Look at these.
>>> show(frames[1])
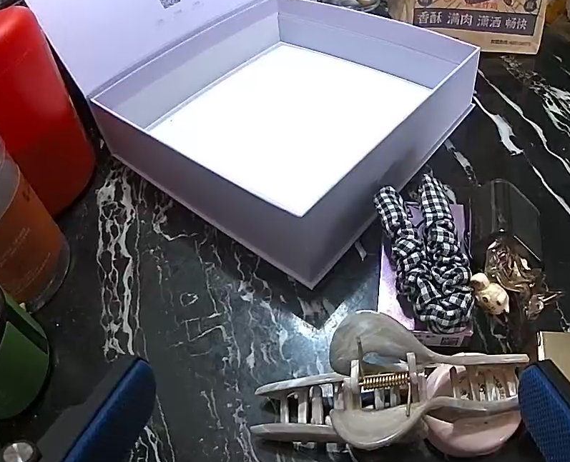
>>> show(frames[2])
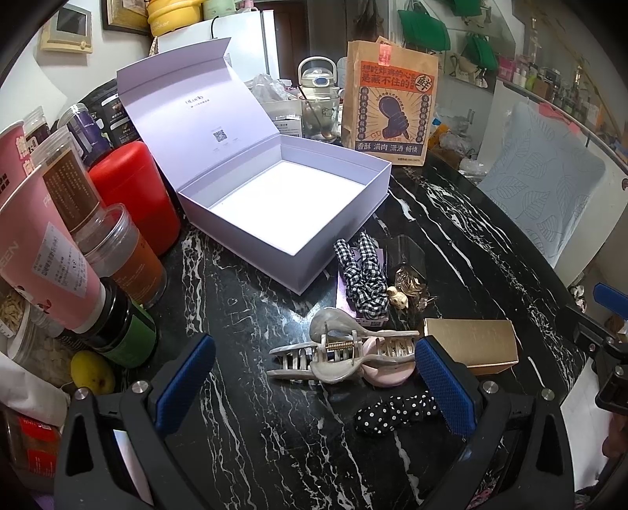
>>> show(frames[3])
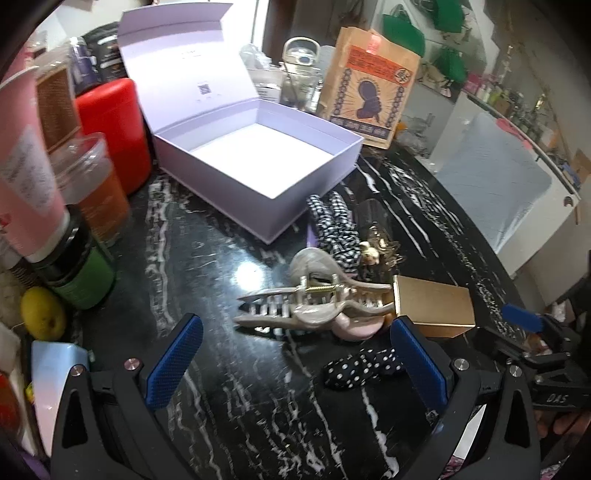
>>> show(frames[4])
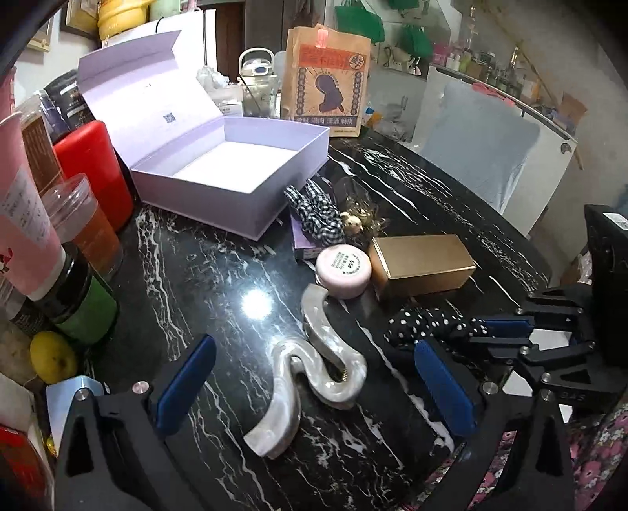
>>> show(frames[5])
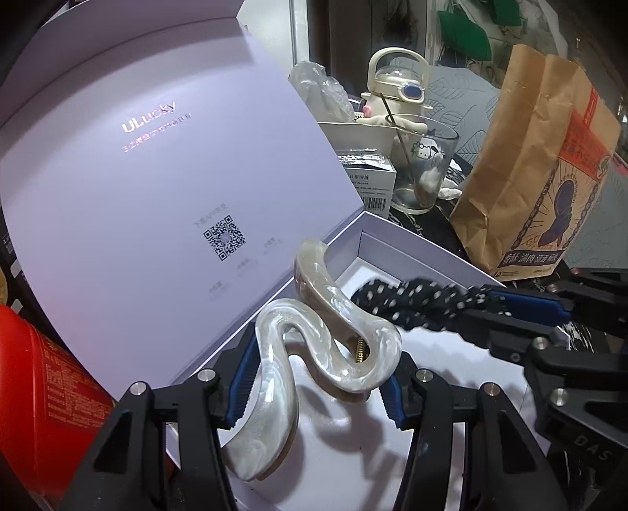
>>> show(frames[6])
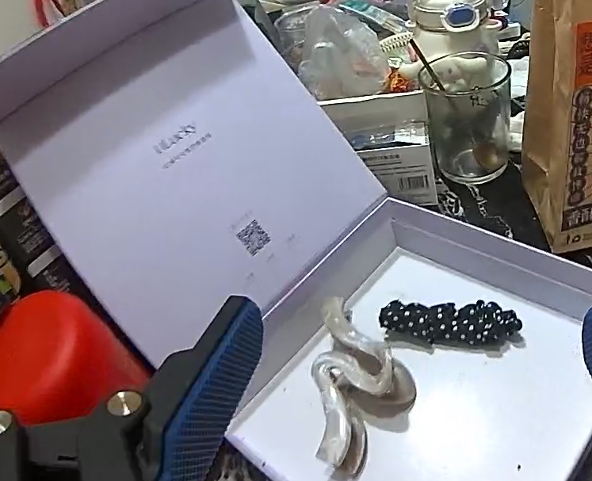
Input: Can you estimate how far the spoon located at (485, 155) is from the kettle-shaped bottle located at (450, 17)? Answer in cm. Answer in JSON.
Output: {"value_cm": 14.5}
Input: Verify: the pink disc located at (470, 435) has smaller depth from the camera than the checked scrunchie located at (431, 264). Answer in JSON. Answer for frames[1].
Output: {"value": true}
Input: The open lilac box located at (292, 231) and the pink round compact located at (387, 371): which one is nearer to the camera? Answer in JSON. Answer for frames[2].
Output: {"value": "pink round compact"}
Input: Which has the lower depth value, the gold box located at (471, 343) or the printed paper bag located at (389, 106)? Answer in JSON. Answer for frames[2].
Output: {"value": "gold box"}
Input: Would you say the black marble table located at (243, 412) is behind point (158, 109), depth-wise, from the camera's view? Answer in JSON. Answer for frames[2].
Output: {"value": false}
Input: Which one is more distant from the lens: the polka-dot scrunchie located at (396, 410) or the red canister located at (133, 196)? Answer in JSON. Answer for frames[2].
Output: {"value": "red canister"}
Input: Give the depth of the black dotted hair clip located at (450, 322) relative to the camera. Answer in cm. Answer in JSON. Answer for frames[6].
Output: {"value_cm": 32.4}
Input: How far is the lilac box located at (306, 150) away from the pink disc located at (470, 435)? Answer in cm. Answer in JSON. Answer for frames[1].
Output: {"value_cm": 22.6}
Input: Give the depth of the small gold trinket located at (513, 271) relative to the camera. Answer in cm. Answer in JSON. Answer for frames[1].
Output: {"value_cm": 18.9}
